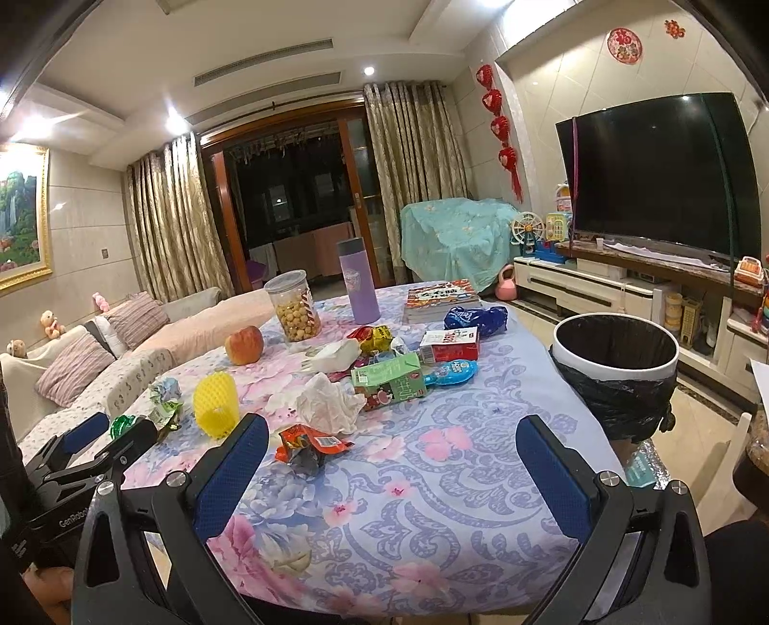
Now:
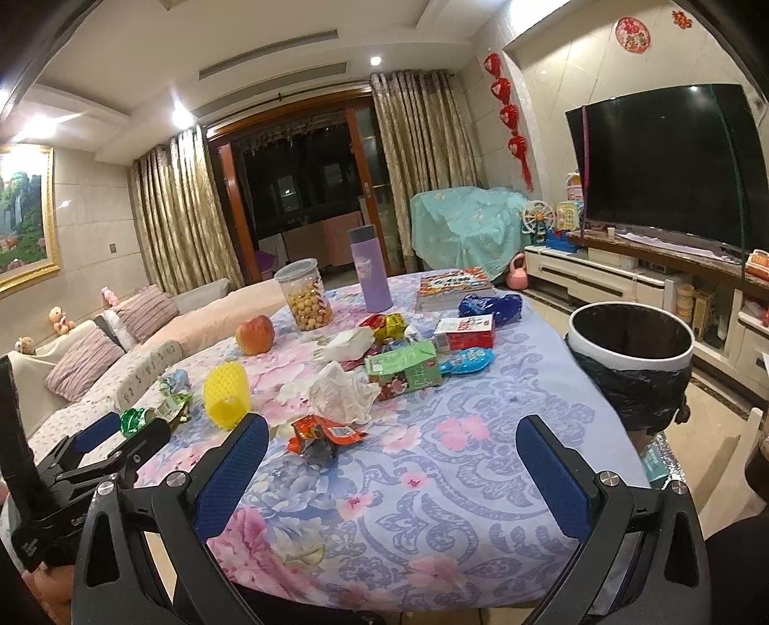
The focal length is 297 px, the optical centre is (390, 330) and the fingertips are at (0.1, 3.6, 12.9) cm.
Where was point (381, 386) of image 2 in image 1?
[366, 397]
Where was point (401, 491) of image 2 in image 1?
[385, 499]
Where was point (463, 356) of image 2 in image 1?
[448, 368]
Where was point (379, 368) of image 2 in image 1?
[365, 380]
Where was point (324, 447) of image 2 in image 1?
[310, 456]
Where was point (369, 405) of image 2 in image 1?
[355, 416]
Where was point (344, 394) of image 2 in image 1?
[331, 405]
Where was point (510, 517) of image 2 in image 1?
[492, 525]
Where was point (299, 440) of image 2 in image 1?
[286, 449]
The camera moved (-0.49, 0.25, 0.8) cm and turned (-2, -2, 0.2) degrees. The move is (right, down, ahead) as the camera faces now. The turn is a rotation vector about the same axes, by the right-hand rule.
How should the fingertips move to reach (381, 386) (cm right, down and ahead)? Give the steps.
Same point in image 1: (366, 397)
Lens distortion: small
Corrected for the turn = (366, 397) rotated by (2, 2, -0.2) degrees = (377, 386)
Parallax in x = 377 − 381 = -4 px, too small to triangulate
Estimated depth ≈ 35.0 cm
Right of the camera = (x − centre x) × depth ÷ focal length = (381 − 390) × 35.0 ÷ 297 = -1.1 cm
Down from the camera = (y − centre y) × depth ÷ focal length = (386 − 330) × 35.0 ÷ 297 = 6.6 cm
Offset = (right, down, depth) − fingertips = (-1.1, 6.6, 35.0) − (0.1, 3.6, 12.9) = (-1.2, 3.0, 22.1) cm
Between the fingers? no
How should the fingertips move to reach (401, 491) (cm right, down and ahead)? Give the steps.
Same point in image 1: (385, 499)
Lens distortion: too large to triangulate
Estimated depth ≈ 22.3 cm
Right of the camera ≈ 0.9 cm
Down from the camera ≈ 13.5 cm
Offset = (right, down, depth) − fingertips = (0.9, 13.5, 22.3) − (0.1, 3.6, 12.9) = (0.8, 9.9, 9.4) cm
Between the fingers? no
